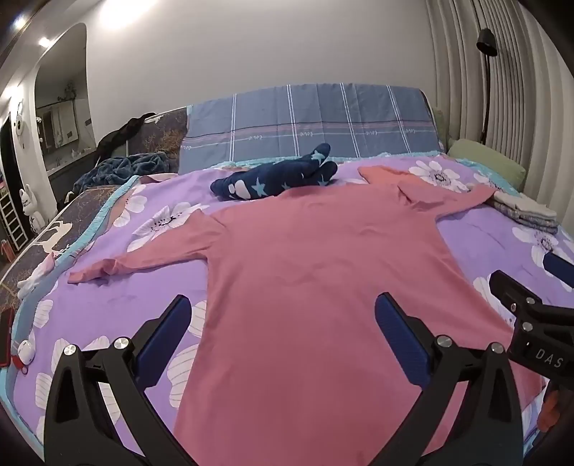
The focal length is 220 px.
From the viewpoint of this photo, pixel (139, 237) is 489mm away.
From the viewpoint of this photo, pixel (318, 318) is 240mm away.
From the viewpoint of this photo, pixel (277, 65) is 1073mm away.
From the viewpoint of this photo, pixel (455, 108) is 1013mm away.
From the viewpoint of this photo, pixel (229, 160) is 975mm away.
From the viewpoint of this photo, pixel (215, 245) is 375mm away.
